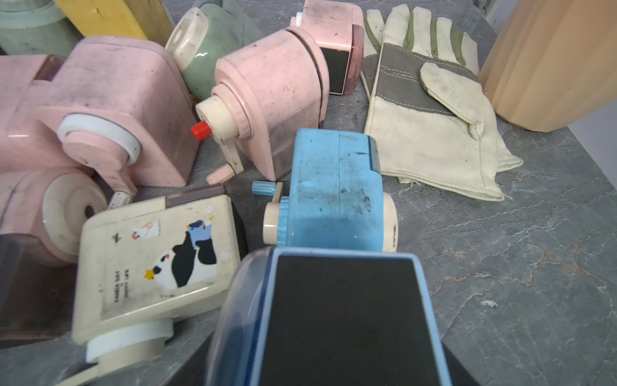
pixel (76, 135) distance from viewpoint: 12.8cm.
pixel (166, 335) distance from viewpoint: 12.6cm.
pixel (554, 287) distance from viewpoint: 16.6cm.
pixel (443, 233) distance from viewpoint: 18.6cm.
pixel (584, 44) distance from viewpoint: 17.9cm.
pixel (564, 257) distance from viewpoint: 17.9cm.
